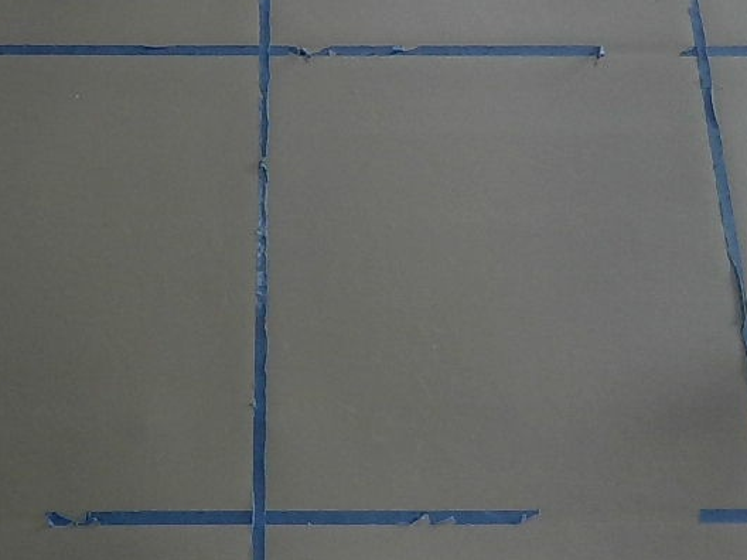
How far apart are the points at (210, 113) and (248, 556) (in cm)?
36.9
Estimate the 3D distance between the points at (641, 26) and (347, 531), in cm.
52.1
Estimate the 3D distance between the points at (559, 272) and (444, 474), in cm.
19.4
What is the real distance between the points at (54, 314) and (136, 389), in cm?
9.4
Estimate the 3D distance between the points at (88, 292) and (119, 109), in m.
0.17
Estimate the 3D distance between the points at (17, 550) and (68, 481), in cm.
6.1
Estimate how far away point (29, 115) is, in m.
0.87
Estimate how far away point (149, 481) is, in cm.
76.4
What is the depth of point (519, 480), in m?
0.77
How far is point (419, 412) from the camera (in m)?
0.79
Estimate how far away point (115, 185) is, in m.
0.85
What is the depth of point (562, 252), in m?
0.83
